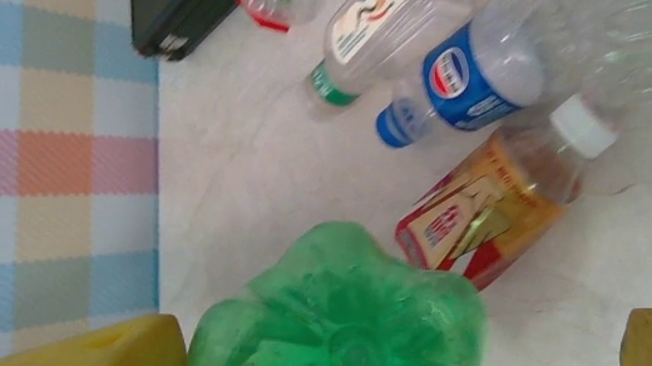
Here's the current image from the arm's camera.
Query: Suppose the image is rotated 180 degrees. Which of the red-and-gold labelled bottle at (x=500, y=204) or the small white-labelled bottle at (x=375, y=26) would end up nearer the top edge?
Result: The red-and-gold labelled bottle
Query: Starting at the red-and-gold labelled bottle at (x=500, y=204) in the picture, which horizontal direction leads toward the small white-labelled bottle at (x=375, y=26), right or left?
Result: Left
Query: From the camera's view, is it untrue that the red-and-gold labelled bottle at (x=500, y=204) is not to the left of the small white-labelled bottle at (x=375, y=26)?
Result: No
